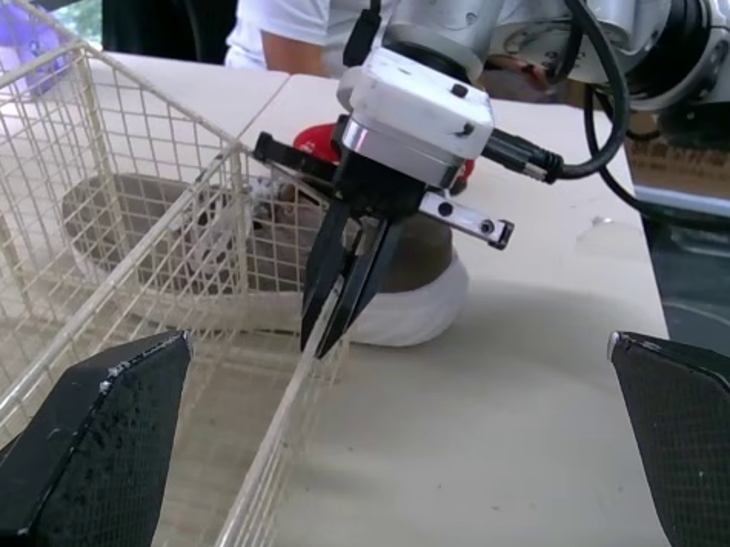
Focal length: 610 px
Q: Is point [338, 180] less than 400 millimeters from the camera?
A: yes
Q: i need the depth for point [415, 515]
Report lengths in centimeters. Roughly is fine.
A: 27 centimeters
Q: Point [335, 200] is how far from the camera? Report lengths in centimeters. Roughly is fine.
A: 25 centimeters
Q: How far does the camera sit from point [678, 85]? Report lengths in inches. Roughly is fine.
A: 12 inches
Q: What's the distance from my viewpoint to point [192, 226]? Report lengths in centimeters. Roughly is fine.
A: 30 centimeters
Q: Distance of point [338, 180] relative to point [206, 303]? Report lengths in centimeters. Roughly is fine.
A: 13 centimeters
